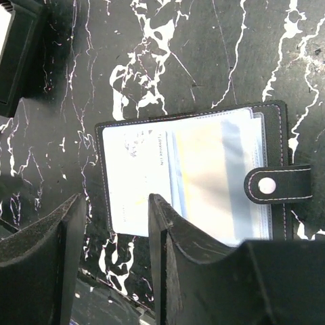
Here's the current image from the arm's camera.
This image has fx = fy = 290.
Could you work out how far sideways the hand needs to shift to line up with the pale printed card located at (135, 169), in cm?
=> 1.3 cm to the right.
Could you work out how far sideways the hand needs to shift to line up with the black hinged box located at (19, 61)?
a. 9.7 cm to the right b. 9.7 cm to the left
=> b.
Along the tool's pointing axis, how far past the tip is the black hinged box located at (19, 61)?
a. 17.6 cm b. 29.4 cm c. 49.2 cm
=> a.
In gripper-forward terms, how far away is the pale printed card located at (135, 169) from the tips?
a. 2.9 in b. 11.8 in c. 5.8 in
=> a.
